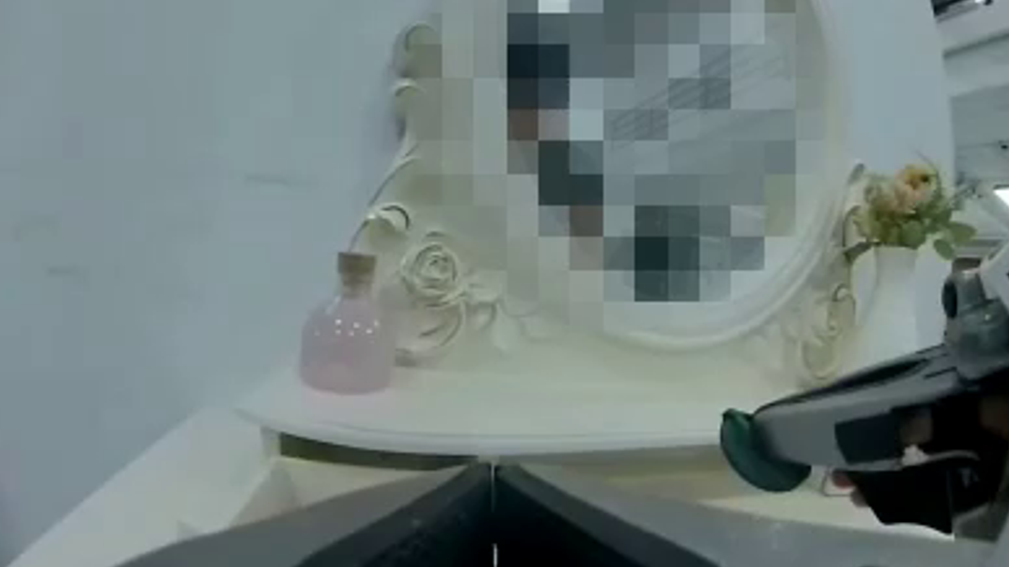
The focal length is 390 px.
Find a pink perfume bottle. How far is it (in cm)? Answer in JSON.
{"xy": [347, 334], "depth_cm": 28.4}
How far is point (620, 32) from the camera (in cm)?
41.1
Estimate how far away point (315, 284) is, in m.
0.384
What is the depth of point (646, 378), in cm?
39.7
